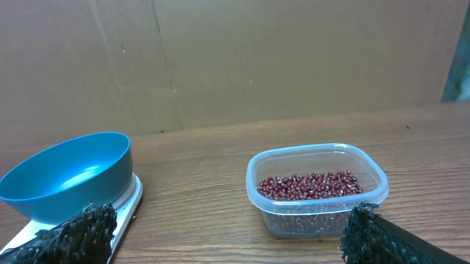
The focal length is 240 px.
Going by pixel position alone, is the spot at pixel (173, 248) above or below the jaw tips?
below
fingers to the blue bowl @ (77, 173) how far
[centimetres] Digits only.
41.5
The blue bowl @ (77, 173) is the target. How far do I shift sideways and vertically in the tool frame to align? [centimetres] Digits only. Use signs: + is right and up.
-27.0, -16.6
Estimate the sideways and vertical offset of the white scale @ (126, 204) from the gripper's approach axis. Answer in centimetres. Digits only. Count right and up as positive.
-16.3, -18.1
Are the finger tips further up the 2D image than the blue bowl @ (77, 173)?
no
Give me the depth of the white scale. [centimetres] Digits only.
36.1
